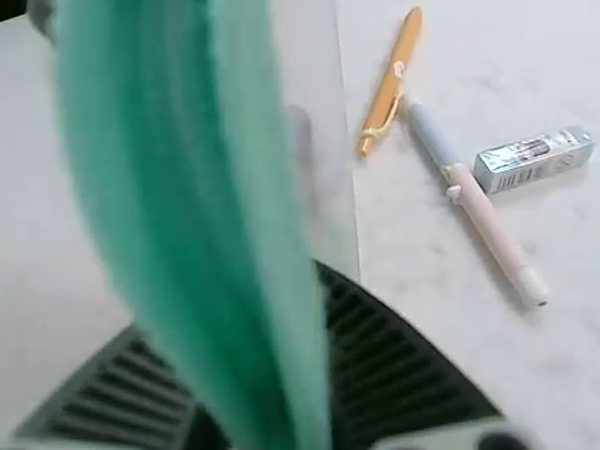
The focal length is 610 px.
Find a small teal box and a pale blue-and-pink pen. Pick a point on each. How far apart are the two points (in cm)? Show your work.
Small teal box: pixel (531, 157), depth ≈ 30.4 cm
Pale blue-and-pink pen: pixel (477, 210), depth ≈ 29.1 cm
Offset in the image plane ≈ 3.9 cm
Depth offset = 30.4 - 29.1 = 1.3 cm
Total distance = sqrt(offset in the image plane^2 + depth offset^2) = sqrt(3.9^2 + 1.3^2) = 4.1 cm
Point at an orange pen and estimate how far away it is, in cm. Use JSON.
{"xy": [392, 79], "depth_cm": 36.3}
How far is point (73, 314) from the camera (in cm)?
27.1
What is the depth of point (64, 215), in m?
0.31
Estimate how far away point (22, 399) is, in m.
0.25
